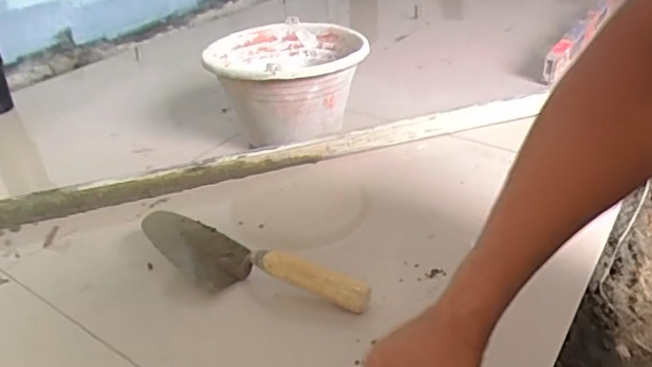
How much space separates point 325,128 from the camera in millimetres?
837

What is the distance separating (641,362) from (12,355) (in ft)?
2.12

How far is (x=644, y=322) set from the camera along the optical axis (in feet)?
1.94

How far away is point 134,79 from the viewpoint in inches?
47.65

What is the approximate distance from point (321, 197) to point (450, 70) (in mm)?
552

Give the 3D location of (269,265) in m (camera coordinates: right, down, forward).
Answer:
(-0.061, 0.089, 0.577)

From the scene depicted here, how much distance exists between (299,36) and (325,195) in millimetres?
289

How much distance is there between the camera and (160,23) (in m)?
1.43

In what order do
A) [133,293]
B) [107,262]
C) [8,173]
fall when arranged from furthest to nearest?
[8,173], [107,262], [133,293]

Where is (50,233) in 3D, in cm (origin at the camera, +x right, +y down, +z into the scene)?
(-36.4, 6.6, 70.7)

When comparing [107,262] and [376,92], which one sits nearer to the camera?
[107,262]

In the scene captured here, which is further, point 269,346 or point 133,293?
point 133,293

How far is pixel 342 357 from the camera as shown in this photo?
1.716ft

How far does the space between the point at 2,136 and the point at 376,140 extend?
0.75 meters

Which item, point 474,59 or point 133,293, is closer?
point 133,293

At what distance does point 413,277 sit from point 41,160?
33.90 inches

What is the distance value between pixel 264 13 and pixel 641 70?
1.51m

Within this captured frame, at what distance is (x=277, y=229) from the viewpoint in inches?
32.52

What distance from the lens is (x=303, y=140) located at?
32.30 inches

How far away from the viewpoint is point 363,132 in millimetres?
839

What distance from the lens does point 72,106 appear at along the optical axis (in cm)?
123.3

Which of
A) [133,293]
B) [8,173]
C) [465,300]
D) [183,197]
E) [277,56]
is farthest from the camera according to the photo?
[8,173]

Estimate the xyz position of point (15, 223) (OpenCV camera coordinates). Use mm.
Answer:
(-421, 55, 725)
